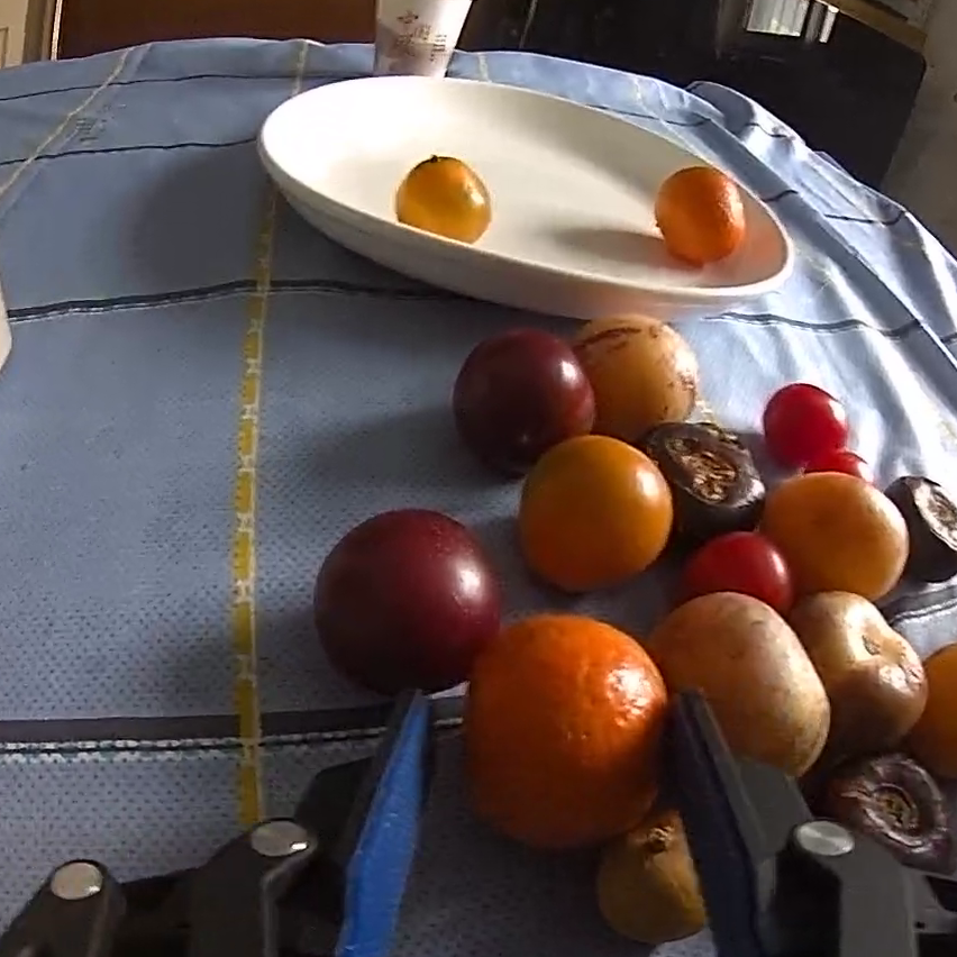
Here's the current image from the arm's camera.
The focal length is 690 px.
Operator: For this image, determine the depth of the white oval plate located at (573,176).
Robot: About 36 cm.
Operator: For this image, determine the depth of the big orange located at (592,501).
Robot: About 16 cm.
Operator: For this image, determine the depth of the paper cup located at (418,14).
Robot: About 37 cm.
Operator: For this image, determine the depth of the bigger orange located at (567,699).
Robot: About 11 cm.
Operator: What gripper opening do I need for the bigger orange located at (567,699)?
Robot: About 3 cm.
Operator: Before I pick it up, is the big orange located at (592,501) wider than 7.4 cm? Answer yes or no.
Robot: No.
